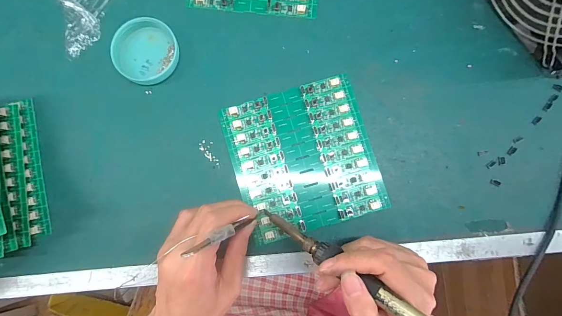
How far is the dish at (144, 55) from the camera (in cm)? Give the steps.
Edges: (110, 51), (179, 51)
Actual size ≈ 7.0 cm
Size in pixels = 179 - 110 = 69 px
Focal length ≈ 310 px
Distance = focal length * actual size / size in pixels = 310 * 7.0 / 69 = 31.4 cm
